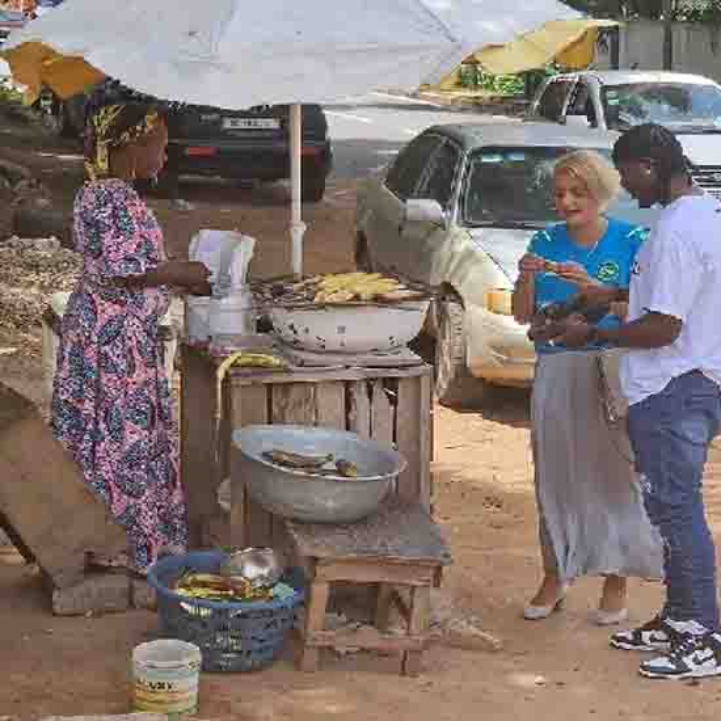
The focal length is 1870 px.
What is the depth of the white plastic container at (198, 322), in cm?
741.4
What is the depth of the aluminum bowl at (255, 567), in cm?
648.6
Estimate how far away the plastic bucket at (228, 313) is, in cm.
734.0
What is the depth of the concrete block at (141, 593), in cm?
700.0
